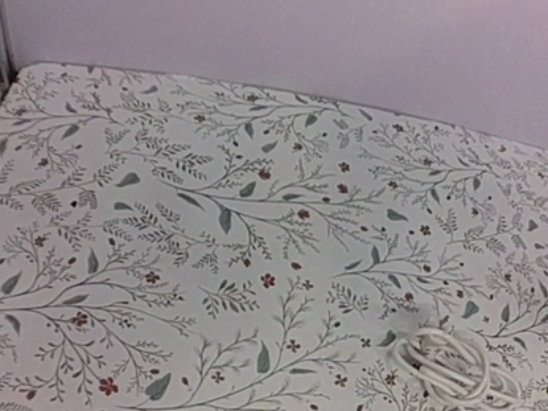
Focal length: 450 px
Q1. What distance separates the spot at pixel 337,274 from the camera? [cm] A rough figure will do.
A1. around 52 centimeters

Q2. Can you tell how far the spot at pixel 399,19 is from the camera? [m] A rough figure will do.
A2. around 0.58 meters

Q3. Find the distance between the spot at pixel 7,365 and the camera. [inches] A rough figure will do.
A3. around 15 inches

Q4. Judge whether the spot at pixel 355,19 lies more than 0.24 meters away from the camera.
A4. yes

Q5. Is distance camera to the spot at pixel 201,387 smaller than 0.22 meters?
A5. no

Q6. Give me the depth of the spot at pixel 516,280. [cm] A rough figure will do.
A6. around 57 centimeters

